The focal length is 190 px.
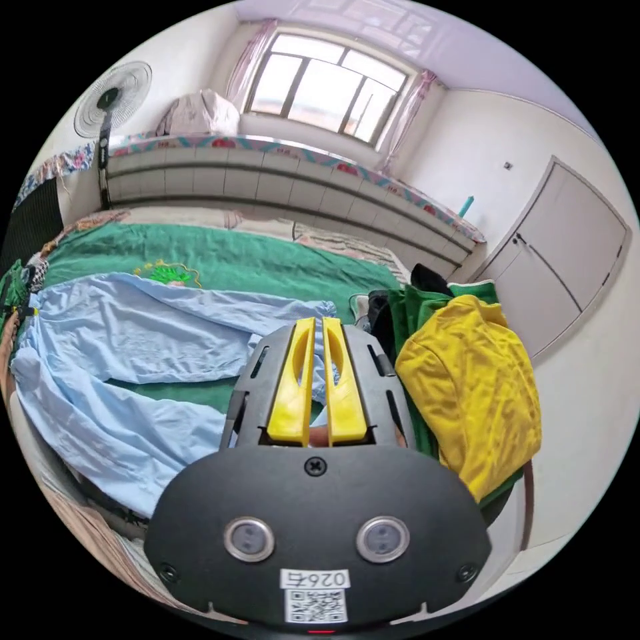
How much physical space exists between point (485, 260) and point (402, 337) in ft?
10.396

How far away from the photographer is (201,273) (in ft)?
2.289

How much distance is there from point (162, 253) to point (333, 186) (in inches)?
67.36

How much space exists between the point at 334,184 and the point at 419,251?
161.6cm

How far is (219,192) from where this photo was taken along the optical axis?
1442mm

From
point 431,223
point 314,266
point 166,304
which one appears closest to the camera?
point 166,304

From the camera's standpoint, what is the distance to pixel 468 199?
2.116m

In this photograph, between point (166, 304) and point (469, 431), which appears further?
point (166, 304)

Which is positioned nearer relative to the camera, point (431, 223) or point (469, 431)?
point (469, 431)

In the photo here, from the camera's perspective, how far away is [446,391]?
0.280 meters

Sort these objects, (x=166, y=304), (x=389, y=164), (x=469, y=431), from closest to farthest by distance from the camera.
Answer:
(x=469, y=431)
(x=166, y=304)
(x=389, y=164)

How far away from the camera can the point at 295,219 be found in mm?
1885

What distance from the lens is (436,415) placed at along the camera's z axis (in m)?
0.274

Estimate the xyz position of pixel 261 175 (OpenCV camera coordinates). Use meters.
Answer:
(-0.596, -1.453, 1.420)

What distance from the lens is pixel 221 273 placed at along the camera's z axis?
0.733 m

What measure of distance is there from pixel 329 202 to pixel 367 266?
118.5 centimetres

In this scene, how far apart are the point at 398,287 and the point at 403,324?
769 mm

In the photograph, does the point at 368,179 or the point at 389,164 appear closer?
the point at 368,179

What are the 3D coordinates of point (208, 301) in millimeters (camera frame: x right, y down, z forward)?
(-430, -92, 628)

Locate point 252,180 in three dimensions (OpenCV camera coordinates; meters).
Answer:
(-0.687, -1.422, 1.438)

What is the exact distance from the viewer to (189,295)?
60.8 cm

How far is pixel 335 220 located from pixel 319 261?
1.338 m

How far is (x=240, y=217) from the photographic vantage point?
3.613ft
